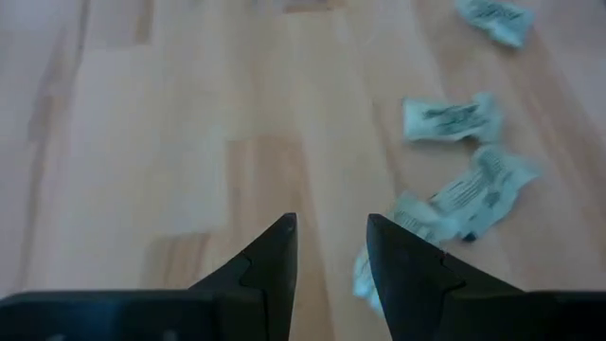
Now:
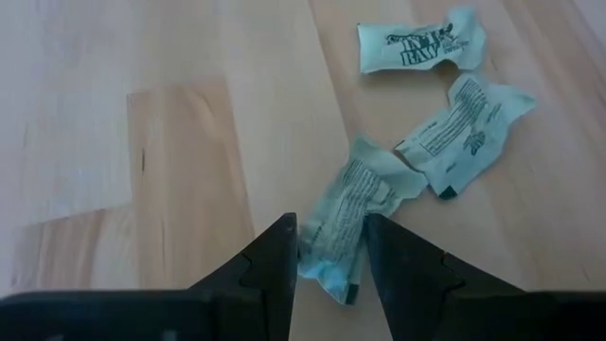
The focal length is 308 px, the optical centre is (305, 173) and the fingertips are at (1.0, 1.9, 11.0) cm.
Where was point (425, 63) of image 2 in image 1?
[454, 135]
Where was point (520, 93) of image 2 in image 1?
[527, 163]
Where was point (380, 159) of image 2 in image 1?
[418, 208]
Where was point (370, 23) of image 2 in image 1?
[412, 100]
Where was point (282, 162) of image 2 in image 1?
[345, 207]
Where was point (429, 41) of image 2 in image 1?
[458, 118]
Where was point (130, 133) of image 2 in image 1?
[227, 173]
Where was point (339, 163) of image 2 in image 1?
[387, 209]
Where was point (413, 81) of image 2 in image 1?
[445, 148]
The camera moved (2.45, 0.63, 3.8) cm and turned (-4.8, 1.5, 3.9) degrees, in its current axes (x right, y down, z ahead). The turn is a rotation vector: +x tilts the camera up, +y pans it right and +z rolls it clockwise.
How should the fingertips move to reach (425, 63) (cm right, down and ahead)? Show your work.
Match in image 1: (454, 135)
Lens distortion: small
Without the rotation = (454, 135) rotated by (4.8, -1.5, -3.9) degrees = (443, 99)
Disparity in y = 99 - 63 = 36 px
Pixels from centre = 99 - 173 = -74 px
Depth = (focal length × move down - pixels from centre × move ahead) / disparity = (308 × 0.63 - (-74) × 3.8) / 36 = (194.04 - (-281.2)) / 36 = 475.24 / 36 = 13.2 cm
Right of the camera = (x - centre x) × depth / focal length = (425 - 305) × 13.2 / 308 = 5.1 cm
Down from the camera = (y - centre y) × depth / focal length = (63 - 173) × 13.2 / 308 = -4.7 cm
Offset = (right, down, depth) - fingertips = (5.1, -4.7, 13.2) - (1.0, 1.9, 11.0) = (4.1, -6.6, 2.2) cm
Is that point where the fingertips would close? no
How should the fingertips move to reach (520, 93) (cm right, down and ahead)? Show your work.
Match in image 1: (527, 163)
Lens distortion: small
Without the rotation = (527, 163) rotated by (4.8, -1.5, -3.9) degrees = (515, 123)
Disparity in y = 123 - 93 = 30 px
Pixels from centre = 123 - 173 = -50 px
Depth = (focal length × move down - pixels from centre × move ahead) / disparity = (308 × 0.63 - (-50) × 3.8) / 30 = (194.04 - (-190)) / 30 = 384.04 / 30 = 12.8 cm
Right of the camera = (x - centre x) × depth / focal length = (520 - 305) × 12.8 / 308 = 8.9 cm
Down from the camera = (y - centre y) × depth / focal length = (93 - 173) × 12.8 / 308 = -3.3 cm
Offset = (right, down, depth) - fingertips = (8.9, -3.3, 12.8) - (1.0, 1.9, 11.0) = (7.9, -5.2, 1.8) cm
Is that point where the fingertips would close? no
